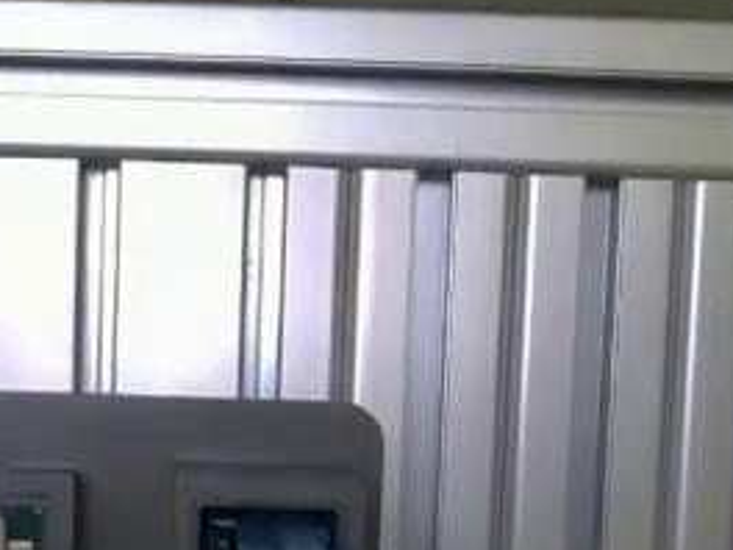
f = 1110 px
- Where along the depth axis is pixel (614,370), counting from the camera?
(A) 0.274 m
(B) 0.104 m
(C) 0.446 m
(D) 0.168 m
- (A)
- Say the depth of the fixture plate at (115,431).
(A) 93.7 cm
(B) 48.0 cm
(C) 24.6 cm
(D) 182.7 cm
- (C)
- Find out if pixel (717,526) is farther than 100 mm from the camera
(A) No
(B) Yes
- (B)
